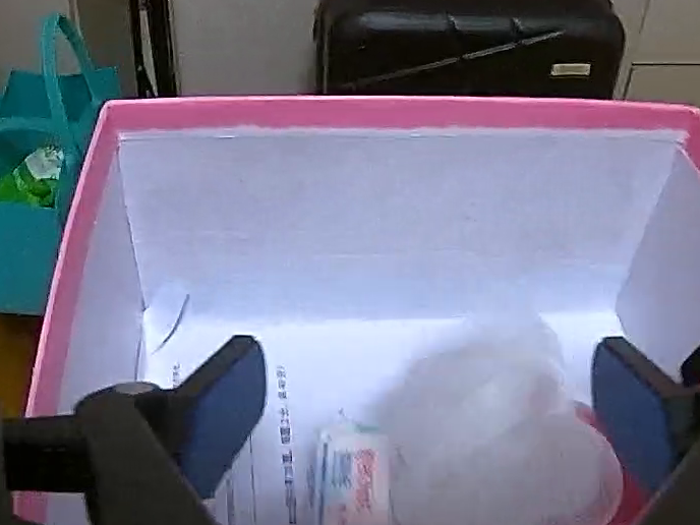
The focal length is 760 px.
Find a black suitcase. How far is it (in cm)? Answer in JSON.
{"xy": [402, 24], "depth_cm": 81.4}
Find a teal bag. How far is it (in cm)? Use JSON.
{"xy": [1, 245], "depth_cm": 77.2}
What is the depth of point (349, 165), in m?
0.252
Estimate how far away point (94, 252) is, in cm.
19.9
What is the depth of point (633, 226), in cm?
29.2
